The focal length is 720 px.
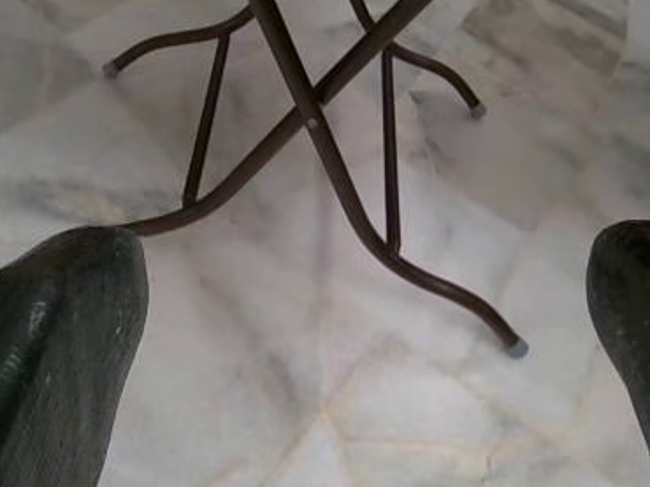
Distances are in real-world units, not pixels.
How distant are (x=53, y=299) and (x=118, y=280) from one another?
19mm

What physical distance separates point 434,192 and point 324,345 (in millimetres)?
336

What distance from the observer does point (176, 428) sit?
0.833 metres

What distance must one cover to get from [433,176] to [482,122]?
17.9 centimetres

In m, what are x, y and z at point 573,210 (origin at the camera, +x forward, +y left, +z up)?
(1.142, -0.397, 0.053)

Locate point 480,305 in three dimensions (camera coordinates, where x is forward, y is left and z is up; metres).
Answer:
(0.888, -0.192, -0.076)

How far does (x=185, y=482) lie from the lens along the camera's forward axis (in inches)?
31.41

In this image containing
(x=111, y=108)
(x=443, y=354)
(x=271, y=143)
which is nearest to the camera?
(x=271, y=143)

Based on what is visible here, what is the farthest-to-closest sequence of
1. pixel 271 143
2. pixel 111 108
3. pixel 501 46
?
pixel 501 46
pixel 111 108
pixel 271 143

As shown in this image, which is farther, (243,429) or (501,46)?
(501,46)

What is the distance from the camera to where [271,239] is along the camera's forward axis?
1.015 m

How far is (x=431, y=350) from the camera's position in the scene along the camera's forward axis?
94.3 cm

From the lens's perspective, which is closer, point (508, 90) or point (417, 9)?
point (417, 9)

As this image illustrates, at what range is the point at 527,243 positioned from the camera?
3.558 feet

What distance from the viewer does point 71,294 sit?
74mm

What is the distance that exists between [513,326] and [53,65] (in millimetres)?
838

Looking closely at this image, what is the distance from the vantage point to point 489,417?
89.8cm

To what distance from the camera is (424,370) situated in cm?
92.6

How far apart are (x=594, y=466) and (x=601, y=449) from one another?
2.7 centimetres

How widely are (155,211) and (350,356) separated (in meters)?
0.343

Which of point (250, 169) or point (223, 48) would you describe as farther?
point (223, 48)

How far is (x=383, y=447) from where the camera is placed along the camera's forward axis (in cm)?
85.5

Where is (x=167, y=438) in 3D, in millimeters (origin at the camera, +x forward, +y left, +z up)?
(825, 179, -223)
